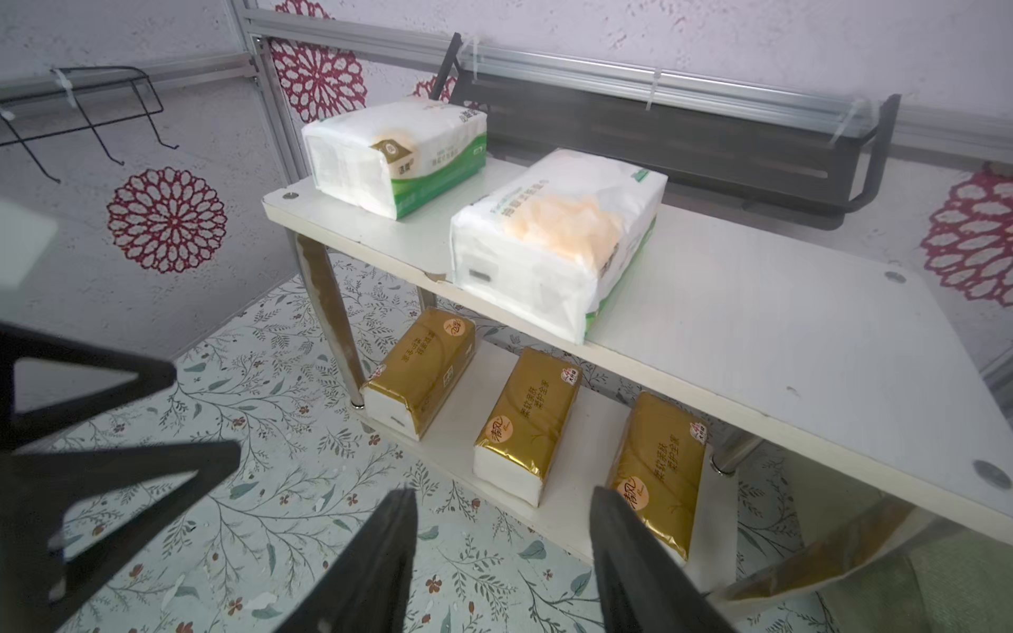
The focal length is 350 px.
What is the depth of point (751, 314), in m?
0.23
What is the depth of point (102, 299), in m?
0.56
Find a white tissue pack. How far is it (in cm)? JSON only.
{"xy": [546, 242], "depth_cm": 19.3}
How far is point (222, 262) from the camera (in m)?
0.72
